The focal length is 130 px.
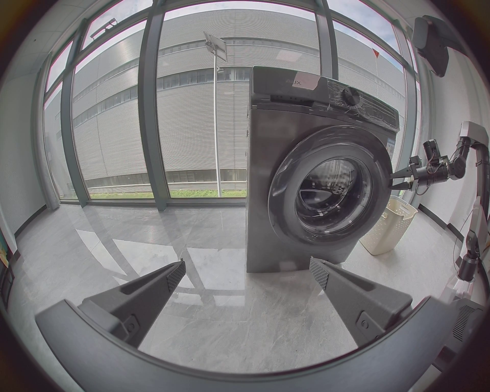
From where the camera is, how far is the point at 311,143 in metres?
0.339

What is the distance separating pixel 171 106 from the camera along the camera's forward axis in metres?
0.885

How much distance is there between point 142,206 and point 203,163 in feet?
2.728

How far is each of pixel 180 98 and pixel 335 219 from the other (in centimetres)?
132.3

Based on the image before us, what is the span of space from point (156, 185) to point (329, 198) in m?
1.239

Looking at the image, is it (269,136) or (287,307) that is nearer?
(269,136)

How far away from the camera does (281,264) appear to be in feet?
1.925

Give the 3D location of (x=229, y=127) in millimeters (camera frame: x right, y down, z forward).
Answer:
(-120, -554, 996)

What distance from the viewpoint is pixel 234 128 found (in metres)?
1.006

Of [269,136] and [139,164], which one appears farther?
[139,164]

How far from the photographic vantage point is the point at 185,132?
99.8cm

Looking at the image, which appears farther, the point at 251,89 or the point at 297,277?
the point at 297,277

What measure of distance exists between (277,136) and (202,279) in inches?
27.76

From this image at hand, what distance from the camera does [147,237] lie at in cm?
80.8

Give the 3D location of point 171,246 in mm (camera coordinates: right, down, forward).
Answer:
(-473, 336, 762)

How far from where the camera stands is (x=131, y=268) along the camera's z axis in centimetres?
56.6

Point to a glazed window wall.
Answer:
(189, 118)

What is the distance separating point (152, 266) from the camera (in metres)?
0.616
